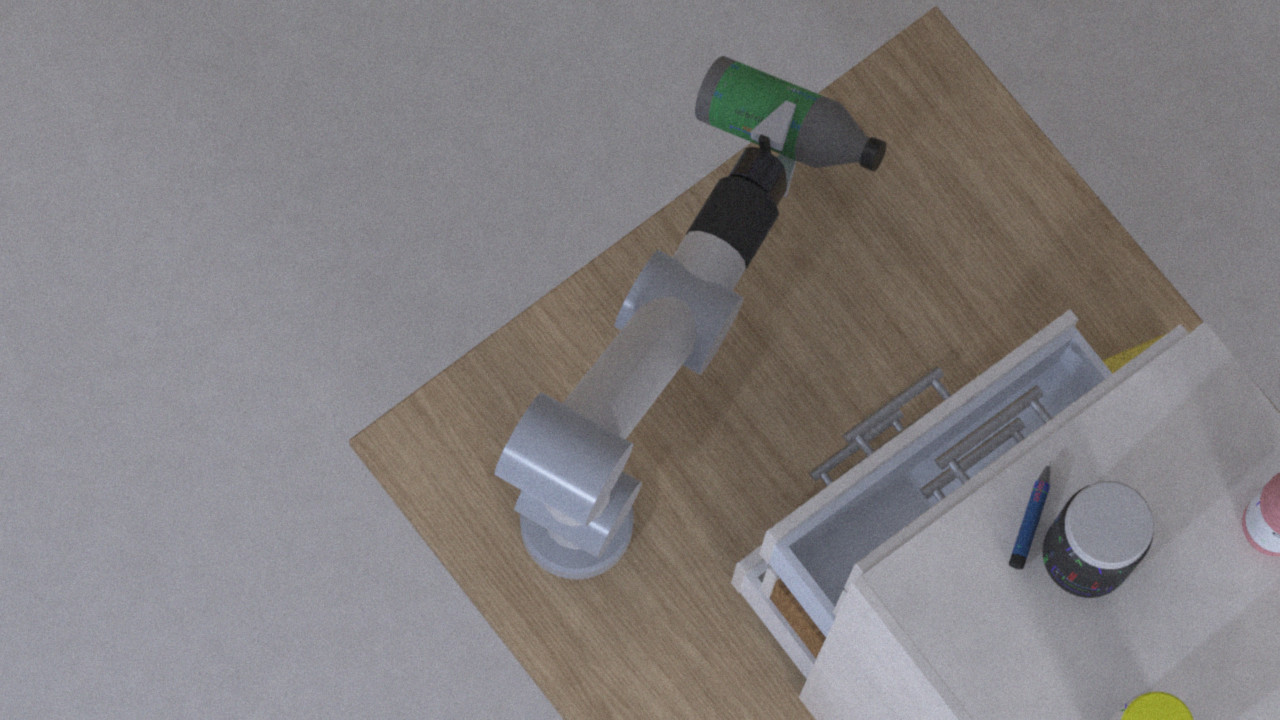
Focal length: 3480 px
**Which is closer to where the photo was taken from, the marker at (1031,519) or the bottle at (812,121)?**
That would be the marker.

**Going by depth from the camera, is pixel (1037,511) the nearer one relative to pixel (1094,311)?**
yes

**Identify whichever of pixel (8,455) and the jar at (1098,539) lies farther from the camera.**
My answer is pixel (8,455).

**Determine whether pixel (1188,710) is positioned at a distance of less than 200 cm from the camera.**
no

**Camera-to-pixel (865,626) range?**
I'd estimate 283 cm.

**From the camera's point of view, is pixel (1127,356) more than 700 cm away?**
no

**Under 600 cm from the camera, pixel (814,98)?**
yes

**dist the marker at (1031,519) to pixel (1188,710)?**
It's about 22 cm.

